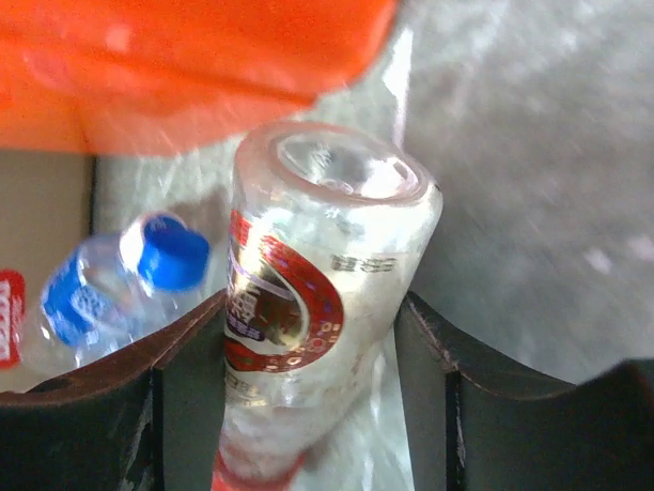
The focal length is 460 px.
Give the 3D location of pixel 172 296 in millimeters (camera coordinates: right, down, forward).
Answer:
(-73, 24, 222)

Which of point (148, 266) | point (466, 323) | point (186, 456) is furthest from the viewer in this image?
point (148, 266)

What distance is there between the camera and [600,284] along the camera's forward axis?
4.58 inches

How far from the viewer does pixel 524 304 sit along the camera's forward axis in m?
0.131

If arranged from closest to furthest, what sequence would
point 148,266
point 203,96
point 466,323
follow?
point 466,323 → point 203,96 → point 148,266

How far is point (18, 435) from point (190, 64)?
12.7 cm

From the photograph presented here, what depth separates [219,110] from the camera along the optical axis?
199 millimetres

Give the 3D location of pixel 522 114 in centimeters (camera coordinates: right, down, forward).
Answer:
(5.6, -3.7, 13.1)

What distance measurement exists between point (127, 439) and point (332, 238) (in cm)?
5.5

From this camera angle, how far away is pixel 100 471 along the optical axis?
64 mm

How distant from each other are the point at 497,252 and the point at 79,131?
0.201 metres

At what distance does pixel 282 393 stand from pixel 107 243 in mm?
168

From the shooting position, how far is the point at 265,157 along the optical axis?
114 millimetres

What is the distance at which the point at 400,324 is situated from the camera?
13.5 cm

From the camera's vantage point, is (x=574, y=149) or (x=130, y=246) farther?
(x=130, y=246)

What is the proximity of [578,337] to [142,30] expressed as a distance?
0.144m

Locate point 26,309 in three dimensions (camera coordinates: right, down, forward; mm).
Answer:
(-237, 51, 367)

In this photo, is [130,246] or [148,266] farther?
[130,246]

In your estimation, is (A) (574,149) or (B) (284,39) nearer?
(A) (574,149)

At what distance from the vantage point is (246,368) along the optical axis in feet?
0.435

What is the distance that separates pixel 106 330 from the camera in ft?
0.840

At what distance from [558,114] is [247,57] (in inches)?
3.77

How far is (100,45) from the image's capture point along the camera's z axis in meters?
0.130
